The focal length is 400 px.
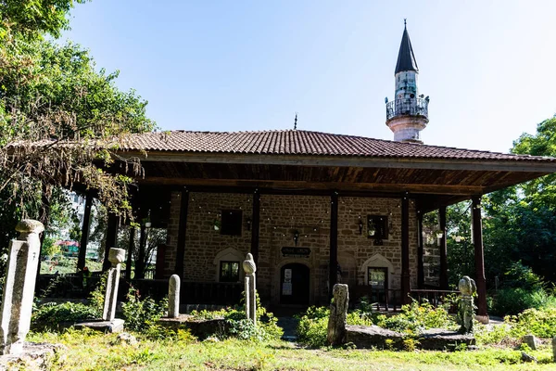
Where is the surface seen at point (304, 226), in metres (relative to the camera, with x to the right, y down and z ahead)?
(0.80, 1.25, 12.30)

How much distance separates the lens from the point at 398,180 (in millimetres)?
10109

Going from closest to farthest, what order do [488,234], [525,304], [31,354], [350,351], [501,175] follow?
[31,354] → [350,351] → [501,175] → [525,304] → [488,234]

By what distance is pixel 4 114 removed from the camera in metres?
7.89

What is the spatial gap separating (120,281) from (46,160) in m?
4.19

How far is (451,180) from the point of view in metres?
9.98

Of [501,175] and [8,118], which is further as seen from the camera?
[501,175]

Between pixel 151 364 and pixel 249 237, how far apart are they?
7784 mm

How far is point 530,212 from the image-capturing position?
16969mm

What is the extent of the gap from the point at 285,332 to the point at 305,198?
5440 mm

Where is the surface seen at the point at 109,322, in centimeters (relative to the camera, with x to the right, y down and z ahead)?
(-272, 221, 655)

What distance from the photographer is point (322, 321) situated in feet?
23.7

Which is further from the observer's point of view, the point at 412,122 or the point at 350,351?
the point at 412,122

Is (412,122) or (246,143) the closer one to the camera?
(246,143)

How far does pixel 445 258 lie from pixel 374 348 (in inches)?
269

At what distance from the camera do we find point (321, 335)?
21.6ft

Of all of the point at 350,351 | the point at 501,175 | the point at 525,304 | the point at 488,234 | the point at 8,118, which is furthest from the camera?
the point at 488,234

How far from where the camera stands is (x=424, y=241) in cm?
1548

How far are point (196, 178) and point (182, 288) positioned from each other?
2.73 meters

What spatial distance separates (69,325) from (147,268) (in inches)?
523

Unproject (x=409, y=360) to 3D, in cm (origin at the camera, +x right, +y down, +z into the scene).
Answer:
(172, 228, 530)

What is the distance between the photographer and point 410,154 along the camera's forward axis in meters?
8.86

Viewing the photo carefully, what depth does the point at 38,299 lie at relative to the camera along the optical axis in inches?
354
